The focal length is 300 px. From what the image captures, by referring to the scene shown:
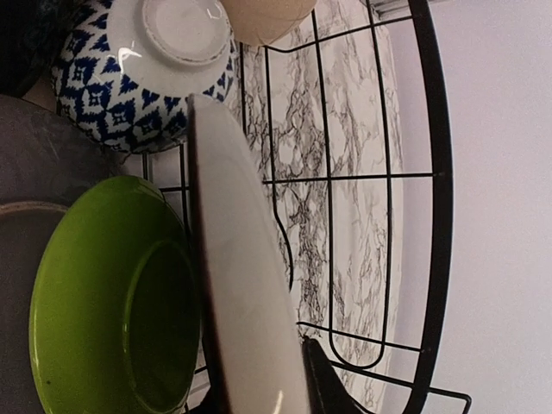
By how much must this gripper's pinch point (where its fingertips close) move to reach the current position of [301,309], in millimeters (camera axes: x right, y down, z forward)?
(34, 60, 212)

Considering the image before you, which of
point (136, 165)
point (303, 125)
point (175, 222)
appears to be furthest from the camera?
point (303, 125)

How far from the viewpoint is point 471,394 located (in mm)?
431

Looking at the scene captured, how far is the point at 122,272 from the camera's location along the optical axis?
10.1 centimetres

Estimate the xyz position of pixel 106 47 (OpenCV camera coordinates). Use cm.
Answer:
(-6.9, -6.8, 10.1)

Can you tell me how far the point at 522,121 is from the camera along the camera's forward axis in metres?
0.371

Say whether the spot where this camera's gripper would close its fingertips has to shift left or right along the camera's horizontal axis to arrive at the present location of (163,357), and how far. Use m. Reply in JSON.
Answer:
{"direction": "left", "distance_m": 0.050}

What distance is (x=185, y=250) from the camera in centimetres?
15.7

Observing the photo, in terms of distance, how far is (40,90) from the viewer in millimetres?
122

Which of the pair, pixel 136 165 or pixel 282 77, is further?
pixel 282 77

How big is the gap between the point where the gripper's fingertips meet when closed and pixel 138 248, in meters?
0.067

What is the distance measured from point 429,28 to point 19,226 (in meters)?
0.245

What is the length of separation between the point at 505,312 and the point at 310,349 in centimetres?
55.2

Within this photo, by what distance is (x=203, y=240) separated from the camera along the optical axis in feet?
0.200

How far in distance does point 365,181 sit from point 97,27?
0.374 metres

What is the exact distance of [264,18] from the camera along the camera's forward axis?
176 millimetres

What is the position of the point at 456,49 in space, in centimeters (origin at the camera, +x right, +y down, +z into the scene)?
(36.0, -29.8, 43.6)

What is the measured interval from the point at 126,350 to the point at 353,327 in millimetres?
373

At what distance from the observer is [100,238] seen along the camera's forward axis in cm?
9.5

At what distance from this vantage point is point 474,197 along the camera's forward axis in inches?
17.59

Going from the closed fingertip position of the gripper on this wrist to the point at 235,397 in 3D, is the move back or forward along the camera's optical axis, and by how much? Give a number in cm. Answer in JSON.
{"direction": "back", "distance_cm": 4.5}

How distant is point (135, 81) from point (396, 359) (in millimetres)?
679

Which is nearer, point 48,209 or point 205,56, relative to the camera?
point 48,209

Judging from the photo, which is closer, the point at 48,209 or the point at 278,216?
the point at 48,209

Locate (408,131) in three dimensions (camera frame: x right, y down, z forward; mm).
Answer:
(272, -144, 523)

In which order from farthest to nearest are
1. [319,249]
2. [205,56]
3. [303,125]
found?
1. [319,249]
2. [303,125]
3. [205,56]

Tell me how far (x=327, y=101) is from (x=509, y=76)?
1.246 feet
